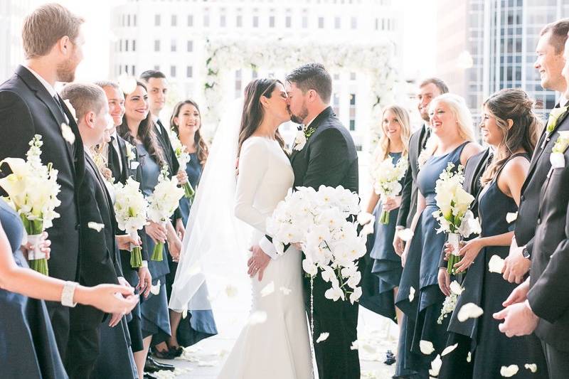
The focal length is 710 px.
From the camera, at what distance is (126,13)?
262 feet

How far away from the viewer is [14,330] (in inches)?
79.0

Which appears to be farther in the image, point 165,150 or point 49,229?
point 165,150

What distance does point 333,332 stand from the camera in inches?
139

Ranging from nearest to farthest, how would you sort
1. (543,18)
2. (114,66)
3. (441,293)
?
(441,293) → (543,18) → (114,66)

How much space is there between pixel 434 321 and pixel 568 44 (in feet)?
6.82

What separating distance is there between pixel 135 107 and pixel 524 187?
2534 mm

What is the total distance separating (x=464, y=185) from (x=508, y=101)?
20.2 inches

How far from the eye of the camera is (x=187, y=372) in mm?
4578

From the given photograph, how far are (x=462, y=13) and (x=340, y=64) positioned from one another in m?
17.4

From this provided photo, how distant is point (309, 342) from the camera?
3.65 m

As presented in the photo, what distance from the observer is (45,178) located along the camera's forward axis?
2.33m

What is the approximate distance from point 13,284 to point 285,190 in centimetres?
184

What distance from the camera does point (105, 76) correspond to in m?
4.81

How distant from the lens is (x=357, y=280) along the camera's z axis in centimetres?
326

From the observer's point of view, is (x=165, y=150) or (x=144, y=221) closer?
(x=144, y=221)

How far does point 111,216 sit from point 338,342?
130 cm

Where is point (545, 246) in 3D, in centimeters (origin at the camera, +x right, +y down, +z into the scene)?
(84, 18, 229)

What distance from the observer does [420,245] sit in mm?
4285

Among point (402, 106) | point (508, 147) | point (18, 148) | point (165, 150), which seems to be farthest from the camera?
point (402, 106)

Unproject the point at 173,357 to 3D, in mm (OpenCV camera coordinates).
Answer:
(-777, 1180, 5000)

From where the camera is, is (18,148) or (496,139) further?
(496,139)

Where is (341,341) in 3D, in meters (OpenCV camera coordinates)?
(0.28, 0.76, 3.55)
